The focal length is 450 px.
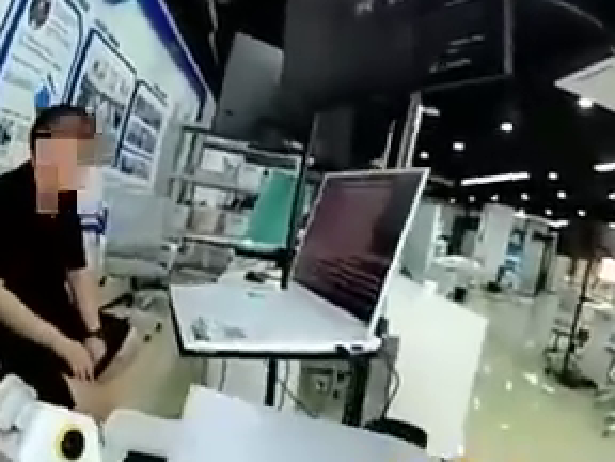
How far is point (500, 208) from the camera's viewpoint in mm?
4773

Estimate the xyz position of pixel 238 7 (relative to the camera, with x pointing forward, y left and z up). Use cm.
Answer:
(391.6, 79.2, 209.9)

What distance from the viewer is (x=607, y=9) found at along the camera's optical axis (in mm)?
2249

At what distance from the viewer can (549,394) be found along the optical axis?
10.422 ft

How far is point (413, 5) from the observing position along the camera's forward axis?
0.583m

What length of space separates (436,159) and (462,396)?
3.697 meters

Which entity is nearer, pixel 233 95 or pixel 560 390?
pixel 233 95

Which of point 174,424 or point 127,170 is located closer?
point 174,424

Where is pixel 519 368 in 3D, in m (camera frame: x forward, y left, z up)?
(3.894, -2.041, -1.360)

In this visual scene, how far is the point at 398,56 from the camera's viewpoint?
0.626m

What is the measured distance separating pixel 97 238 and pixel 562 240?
4379mm

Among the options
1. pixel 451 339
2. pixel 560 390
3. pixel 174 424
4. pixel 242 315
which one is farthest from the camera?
pixel 560 390

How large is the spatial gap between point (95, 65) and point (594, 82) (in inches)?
133.79

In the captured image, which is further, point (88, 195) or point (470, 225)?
point (470, 225)

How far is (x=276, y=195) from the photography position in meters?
1.464

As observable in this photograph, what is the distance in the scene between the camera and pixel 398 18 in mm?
616

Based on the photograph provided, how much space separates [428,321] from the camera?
1.901m

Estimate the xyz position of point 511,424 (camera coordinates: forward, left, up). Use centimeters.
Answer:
(252.0, -128.3, -127.6)

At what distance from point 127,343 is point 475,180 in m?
4.353

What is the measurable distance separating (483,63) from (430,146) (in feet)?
16.095

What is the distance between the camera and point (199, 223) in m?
4.844

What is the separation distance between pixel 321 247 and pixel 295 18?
20.01 inches

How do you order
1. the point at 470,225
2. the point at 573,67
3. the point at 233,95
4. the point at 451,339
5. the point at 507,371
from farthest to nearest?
the point at 470,225 > the point at 507,371 > the point at 573,67 > the point at 451,339 > the point at 233,95
